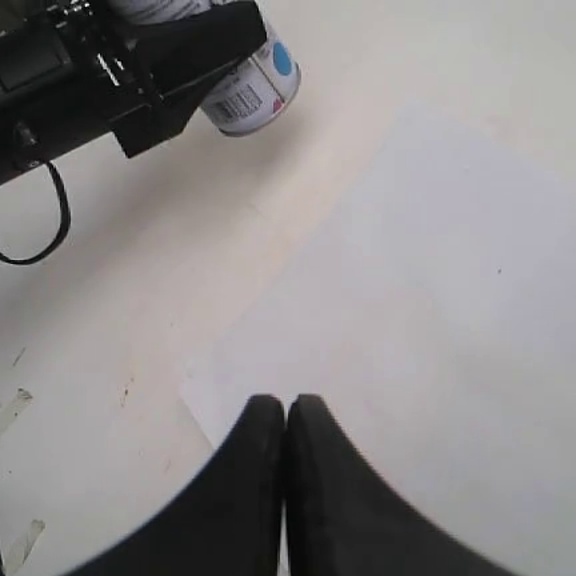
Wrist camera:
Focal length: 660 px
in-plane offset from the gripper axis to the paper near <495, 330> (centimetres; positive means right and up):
10.6, -5.4
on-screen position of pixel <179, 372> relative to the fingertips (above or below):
above
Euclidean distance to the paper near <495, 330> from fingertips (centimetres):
22.4
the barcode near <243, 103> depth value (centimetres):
39.0
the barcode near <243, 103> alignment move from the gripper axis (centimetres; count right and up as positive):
-1.8, 4.3
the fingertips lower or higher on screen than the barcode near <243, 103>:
lower
